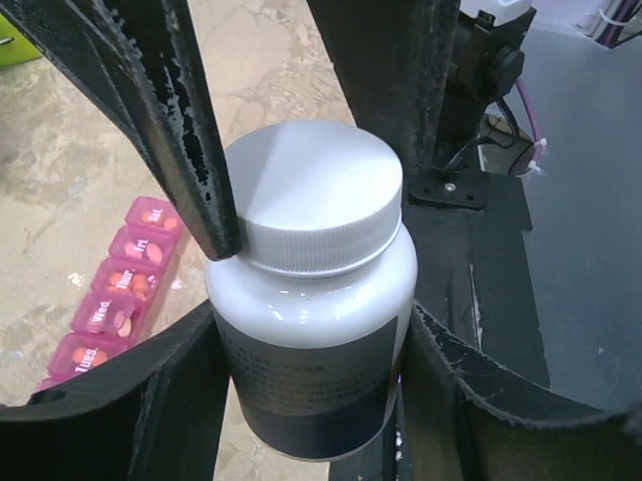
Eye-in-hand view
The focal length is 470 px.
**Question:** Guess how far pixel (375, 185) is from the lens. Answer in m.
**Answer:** 0.088m

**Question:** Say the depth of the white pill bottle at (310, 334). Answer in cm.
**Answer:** 9.4cm

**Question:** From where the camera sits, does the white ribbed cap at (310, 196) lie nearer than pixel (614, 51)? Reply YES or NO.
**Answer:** YES

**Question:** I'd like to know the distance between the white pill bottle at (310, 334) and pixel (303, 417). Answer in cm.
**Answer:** 3.0cm

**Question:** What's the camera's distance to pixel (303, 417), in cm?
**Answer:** 11.3cm

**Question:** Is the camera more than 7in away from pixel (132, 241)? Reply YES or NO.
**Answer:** YES

